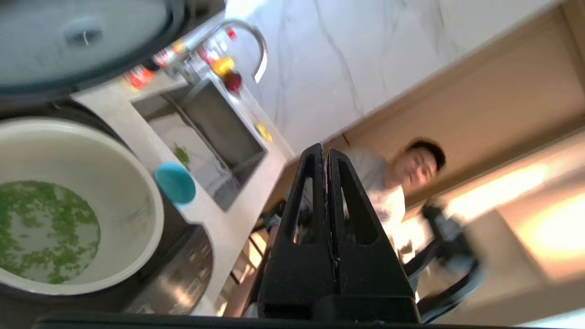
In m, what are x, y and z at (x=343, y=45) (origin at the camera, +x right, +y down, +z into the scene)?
(0.215, -0.530, 1.271)

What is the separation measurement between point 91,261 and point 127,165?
164 millimetres

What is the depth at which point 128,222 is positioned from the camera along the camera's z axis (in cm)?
49.5

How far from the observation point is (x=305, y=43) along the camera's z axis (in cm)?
129.2

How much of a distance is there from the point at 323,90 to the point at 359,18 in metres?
0.325

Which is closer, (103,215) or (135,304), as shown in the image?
(135,304)

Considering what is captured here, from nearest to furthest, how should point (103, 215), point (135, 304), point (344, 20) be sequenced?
point (135, 304), point (103, 215), point (344, 20)

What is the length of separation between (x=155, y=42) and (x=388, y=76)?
3.580ft

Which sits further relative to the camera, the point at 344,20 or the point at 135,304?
the point at 344,20

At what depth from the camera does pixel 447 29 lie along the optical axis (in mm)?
1185

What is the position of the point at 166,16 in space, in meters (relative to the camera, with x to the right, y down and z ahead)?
(-0.163, -0.199, 0.385)

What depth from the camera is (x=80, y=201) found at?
0.492 meters

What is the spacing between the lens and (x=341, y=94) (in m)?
1.358

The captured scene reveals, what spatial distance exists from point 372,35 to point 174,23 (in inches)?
40.97

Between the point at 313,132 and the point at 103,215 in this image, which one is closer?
the point at 103,215

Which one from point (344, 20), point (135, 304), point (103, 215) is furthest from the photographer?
point (344, 20)

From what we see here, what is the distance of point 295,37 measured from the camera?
1.287 metres

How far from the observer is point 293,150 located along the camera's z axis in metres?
1.487

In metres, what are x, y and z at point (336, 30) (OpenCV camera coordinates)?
(0.183, -0.583, 1.250)

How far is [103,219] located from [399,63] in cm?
121.0

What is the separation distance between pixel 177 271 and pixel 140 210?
0.126 meters

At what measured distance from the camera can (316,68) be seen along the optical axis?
132.9 centimetres

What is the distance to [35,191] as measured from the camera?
0.449m
